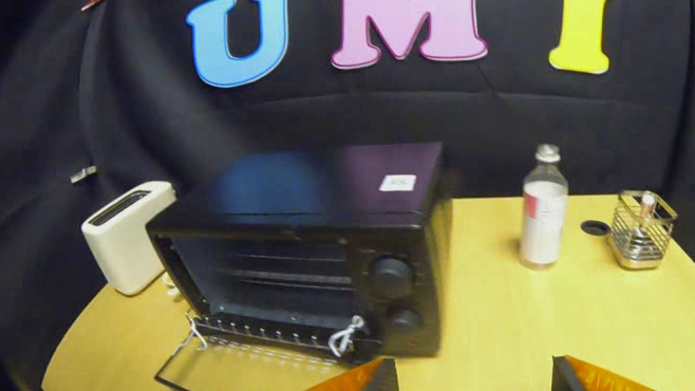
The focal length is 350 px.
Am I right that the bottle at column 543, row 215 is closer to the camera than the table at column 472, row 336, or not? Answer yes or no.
No
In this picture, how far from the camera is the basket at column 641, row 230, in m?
0.360 m
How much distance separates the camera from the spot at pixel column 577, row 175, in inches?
29.7 in
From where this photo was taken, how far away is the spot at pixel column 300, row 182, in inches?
15.8 in
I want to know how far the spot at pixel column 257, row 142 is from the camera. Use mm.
919 mm
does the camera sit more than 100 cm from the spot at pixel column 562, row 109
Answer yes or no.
No
